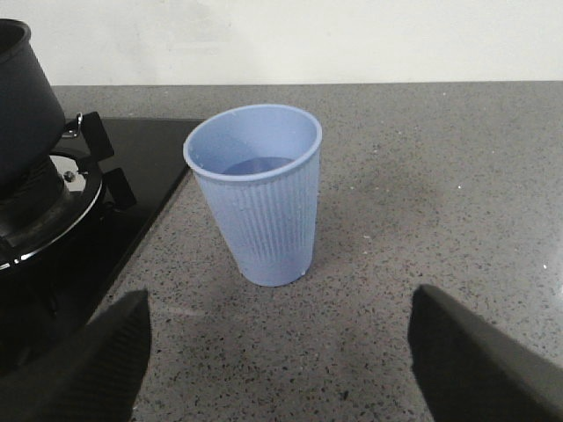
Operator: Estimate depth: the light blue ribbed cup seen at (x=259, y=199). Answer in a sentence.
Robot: From the viewpoint of this photo, the light blue ribbed cup seen at (x=259, y=199) is 23.4 cm away.
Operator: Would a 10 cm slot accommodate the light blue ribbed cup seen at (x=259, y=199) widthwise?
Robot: Yep
